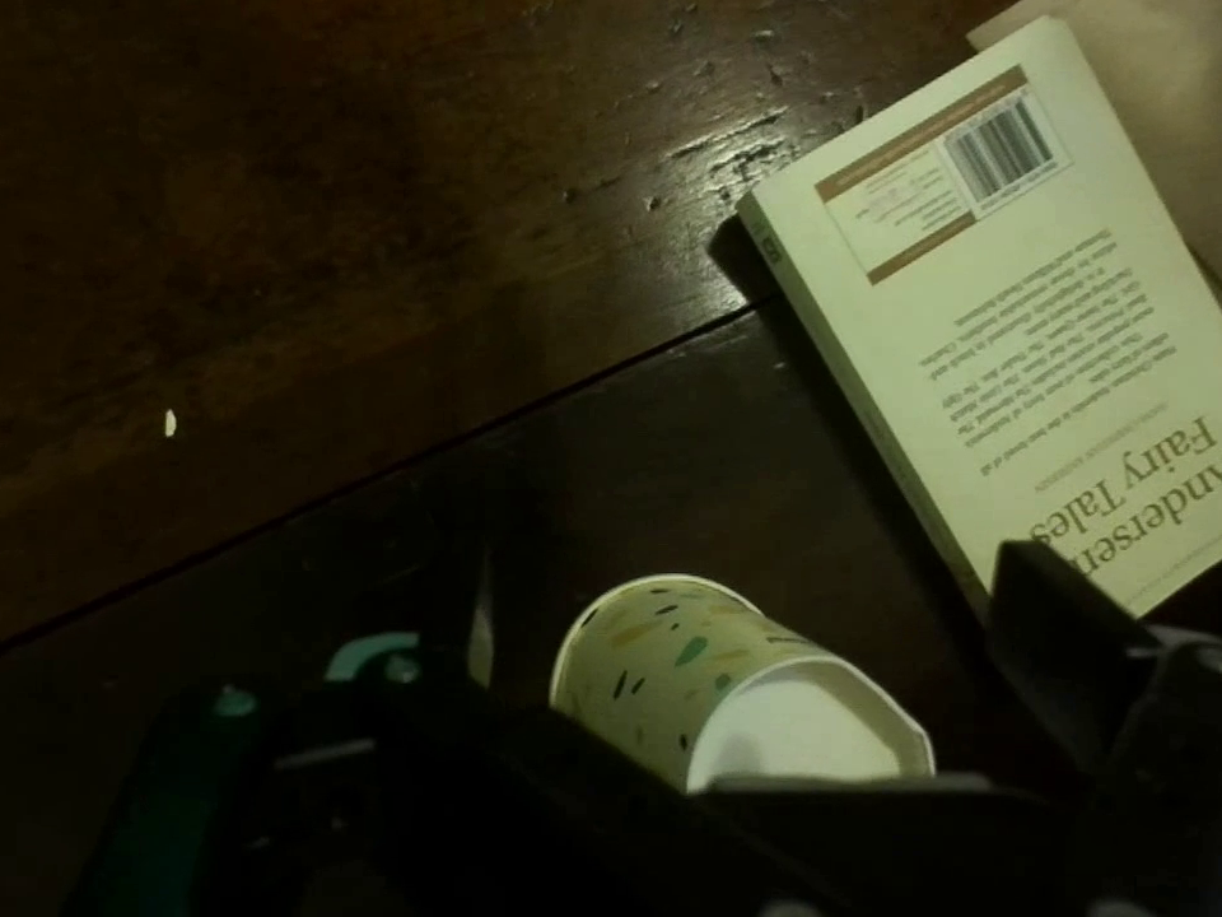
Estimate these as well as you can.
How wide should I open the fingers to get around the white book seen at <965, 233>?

Probably around 12.9 cm.

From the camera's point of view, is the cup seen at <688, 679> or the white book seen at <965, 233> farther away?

The white book is further away.

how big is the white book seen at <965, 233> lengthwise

Around 19.3 cm, longest side.

